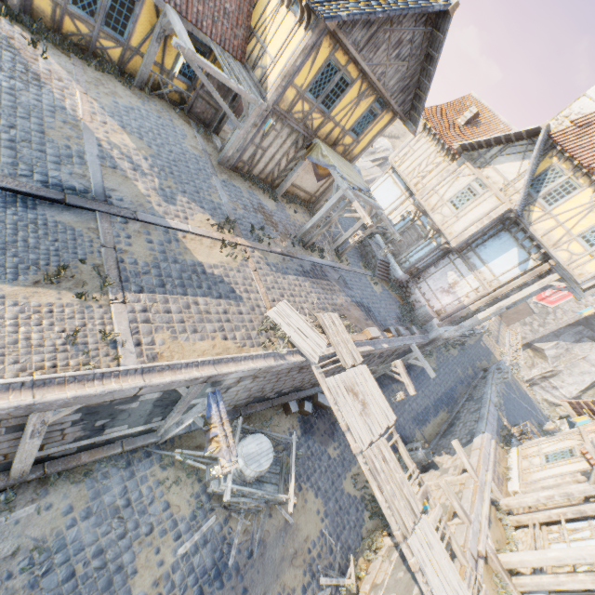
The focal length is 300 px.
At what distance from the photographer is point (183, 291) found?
716 cm

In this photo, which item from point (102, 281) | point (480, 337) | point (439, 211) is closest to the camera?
point (102, 281)

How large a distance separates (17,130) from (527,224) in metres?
18.9

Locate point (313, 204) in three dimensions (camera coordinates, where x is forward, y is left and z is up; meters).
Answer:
(16.22, -0.89, 5.09)

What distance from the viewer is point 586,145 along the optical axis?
13.3 meters

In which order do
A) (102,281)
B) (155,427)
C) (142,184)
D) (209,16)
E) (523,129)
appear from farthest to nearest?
1. (523,129)
2. (209,16)
3. (142,184)
4. (155,427)
5. (102,281)

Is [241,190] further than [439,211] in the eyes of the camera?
No

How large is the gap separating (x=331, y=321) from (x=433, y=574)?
22.9ft

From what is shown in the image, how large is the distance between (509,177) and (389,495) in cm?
1549

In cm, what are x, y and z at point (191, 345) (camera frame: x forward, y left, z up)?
(646, 231, -104)

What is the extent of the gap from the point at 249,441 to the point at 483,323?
30.0 m

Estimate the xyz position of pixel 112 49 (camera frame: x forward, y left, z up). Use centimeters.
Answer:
(1022, 637, 851)

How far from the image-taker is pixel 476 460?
41.2ft

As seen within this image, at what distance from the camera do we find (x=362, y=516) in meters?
11.1

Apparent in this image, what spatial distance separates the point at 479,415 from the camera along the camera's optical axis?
1677 cm

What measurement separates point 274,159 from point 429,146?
37.8 ft

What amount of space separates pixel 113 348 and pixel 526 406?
98.0 ft

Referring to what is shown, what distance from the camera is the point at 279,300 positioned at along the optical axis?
9578 mm

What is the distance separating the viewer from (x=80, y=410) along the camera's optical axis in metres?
5.33

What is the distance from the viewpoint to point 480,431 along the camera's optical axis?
1482 centimetres

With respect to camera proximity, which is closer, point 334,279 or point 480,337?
point 334,279

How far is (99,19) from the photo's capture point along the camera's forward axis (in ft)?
31.0
